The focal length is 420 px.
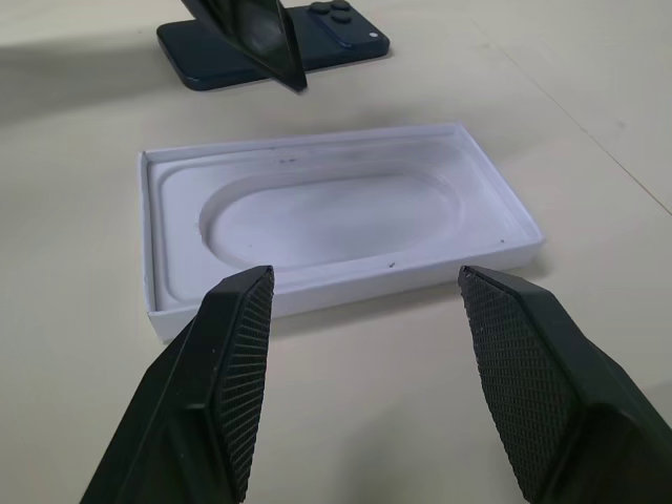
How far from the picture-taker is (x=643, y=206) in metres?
0.239

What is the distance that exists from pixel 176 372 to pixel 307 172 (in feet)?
0.559

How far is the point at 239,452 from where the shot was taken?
68mm

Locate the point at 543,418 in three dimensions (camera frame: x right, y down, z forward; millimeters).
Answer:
(33, 26, 64)

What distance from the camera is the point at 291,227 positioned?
0.204 metres

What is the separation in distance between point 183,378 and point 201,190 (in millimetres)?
159

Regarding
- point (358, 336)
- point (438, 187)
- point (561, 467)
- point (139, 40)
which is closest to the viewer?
point (561, 467)

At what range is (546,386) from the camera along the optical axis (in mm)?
63

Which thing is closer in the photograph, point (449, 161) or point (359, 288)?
point (359, 288)

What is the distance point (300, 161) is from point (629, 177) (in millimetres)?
204

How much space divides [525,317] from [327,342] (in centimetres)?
10.5

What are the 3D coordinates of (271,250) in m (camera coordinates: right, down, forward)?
(-0.028, -0.001, 0.194)

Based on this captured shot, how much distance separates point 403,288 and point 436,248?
25mm

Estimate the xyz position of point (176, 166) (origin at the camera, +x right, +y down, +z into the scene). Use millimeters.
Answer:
(-78, -43, 209)

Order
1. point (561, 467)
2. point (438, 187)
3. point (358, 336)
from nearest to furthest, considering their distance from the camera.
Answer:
1. point (561, 467)
2. point (358, 336)
3. point (438, 187)

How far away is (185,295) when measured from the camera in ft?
0.558

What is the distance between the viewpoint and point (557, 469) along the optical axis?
6.2 centimetres

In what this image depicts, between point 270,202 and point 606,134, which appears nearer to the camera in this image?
point 270,202

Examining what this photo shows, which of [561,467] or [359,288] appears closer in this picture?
[561,467]

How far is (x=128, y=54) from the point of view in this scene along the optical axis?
0.969 feet

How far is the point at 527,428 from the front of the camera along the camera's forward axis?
0.068 meters

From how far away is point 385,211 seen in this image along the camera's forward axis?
216mm

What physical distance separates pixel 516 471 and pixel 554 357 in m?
0.025
